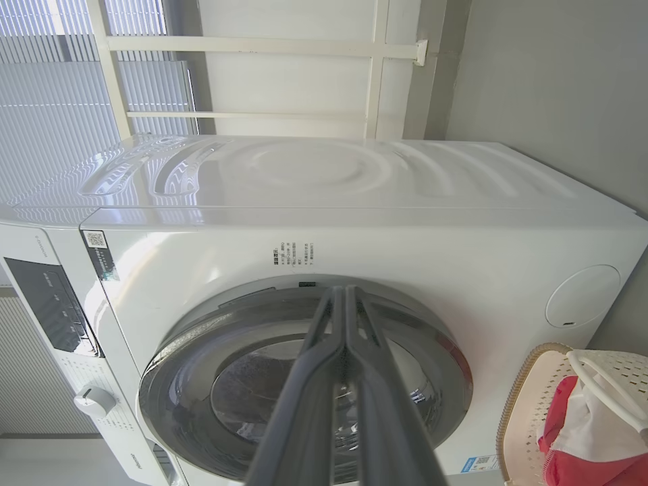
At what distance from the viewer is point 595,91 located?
46.9cm

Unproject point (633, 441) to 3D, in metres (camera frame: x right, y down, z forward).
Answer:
(0.313, 0.201, 0.309)

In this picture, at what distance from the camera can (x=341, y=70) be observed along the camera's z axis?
100.9 cm

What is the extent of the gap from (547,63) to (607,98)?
0.165 metres

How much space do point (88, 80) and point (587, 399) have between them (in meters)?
1.393

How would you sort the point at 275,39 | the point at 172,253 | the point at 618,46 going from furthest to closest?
the point at 275,39 → the point at 618,46 → the point at 172,253

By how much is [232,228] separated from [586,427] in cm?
42.8

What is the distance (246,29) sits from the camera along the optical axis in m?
0.933

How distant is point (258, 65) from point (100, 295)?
86.8cm

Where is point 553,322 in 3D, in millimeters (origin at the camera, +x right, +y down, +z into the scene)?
(304, 105, 422)

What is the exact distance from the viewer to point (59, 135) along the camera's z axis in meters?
1.087

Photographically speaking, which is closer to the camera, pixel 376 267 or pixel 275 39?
pixel 376 267

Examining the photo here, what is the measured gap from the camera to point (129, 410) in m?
0.476

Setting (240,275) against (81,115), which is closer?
(240,275)

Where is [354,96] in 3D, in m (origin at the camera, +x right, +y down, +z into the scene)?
(0.097, -0.470, 1.049)

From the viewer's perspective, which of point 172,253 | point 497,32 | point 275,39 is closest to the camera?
point 172,253

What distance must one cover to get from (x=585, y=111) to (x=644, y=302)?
11.65 inches

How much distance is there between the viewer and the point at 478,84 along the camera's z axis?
0.790m

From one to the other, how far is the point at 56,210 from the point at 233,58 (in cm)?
81.4

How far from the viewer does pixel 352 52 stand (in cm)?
96.6

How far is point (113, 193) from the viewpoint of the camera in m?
0.398

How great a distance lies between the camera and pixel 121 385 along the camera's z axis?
44.8 centimetres

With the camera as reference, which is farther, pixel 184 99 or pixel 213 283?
pixel 184 99
